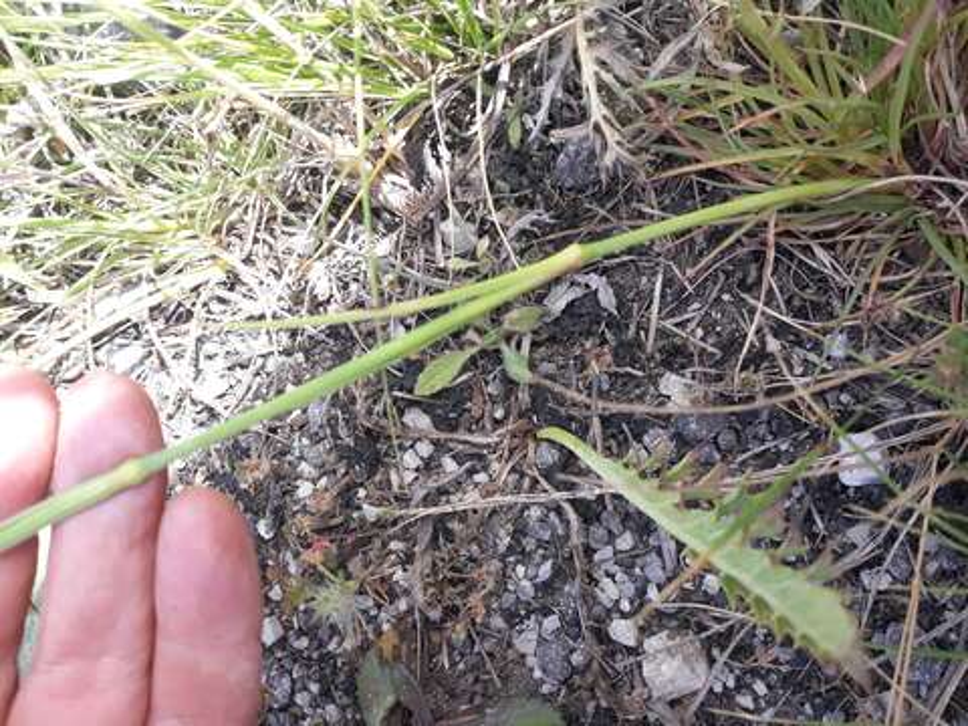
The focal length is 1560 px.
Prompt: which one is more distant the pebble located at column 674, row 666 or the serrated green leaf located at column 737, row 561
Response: pebble

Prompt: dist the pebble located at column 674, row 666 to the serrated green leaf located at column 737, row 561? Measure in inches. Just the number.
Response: 3.0

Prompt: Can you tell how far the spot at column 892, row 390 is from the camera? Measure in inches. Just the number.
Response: 15.3

